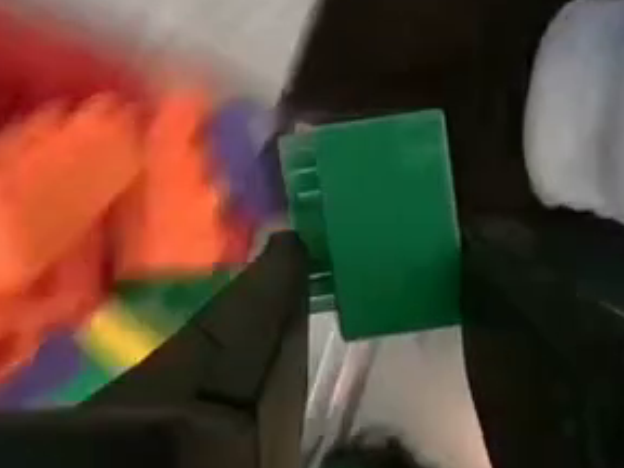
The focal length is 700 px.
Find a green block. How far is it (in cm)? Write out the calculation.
Position in the image: (369, 172)
Endpoints: (360, 122), (390, 332)
Apparent size = sqrt((390 - 360)**2 + (332 - 122)**2) = 212 px
Physical size ~ 3.0 cm
Distance = focal length * physical size / apparent size = 700 * 3.0 / 212 = 9.9 cm
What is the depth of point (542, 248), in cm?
91.4
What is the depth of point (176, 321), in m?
0.27
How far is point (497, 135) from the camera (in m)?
0.84
